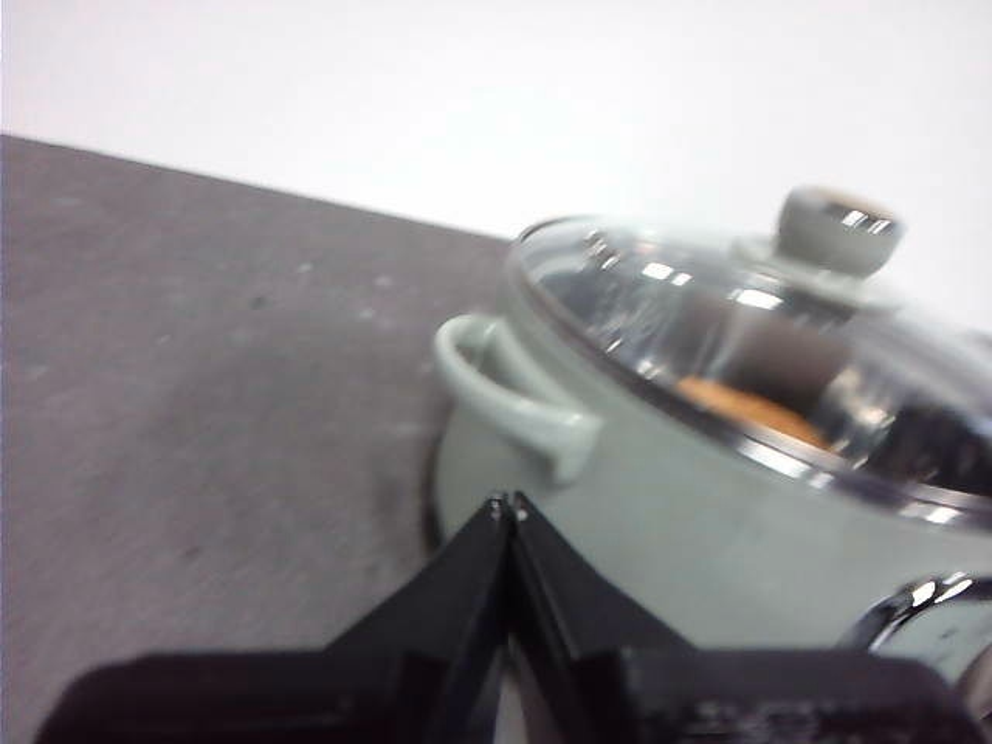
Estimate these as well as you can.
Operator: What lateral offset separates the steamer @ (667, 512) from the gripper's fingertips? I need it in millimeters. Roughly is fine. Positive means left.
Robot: -51
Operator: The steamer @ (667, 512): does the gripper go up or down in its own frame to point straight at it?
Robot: down
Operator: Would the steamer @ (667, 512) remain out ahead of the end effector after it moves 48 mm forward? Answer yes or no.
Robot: Yes
